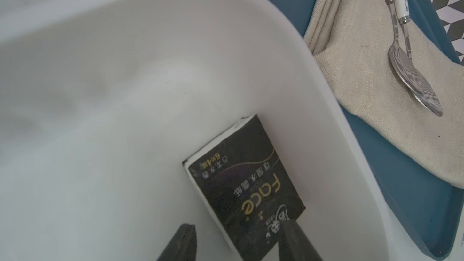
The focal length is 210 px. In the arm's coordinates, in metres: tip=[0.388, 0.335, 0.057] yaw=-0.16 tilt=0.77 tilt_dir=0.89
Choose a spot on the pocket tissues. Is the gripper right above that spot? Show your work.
Pocket tissues: at (244, 188)
Where the gripper would land: (213, 220)
Error right in the picture ≈ 0.016 m
Error up in the picture ≈ 0.014 m
Picture right, in the arm's axes = (cos(yaw), sin(yaw)) = (cos(-0.16), sin(-0.16)) = (0.987, -0.159)
Picture up, in the arm's axes = (-sin(yaw), cos(yaw)) = (0.159, 0.987)
Move = error right × picture right + error up × picture up = 0.016 × (0.987, -0.159) + 0.014 × (0.159, 0.987) = (0.018, 0.011) m
New position = tip + move = (0.388, 0.335) + (0.018, 0.011) = (0.406, 0.346) m
Distance to move = √(0.018² + 0.011²) = 0.021 m
Lined up (within 0.02 m)? 0.021 ≥ 0.02, so no
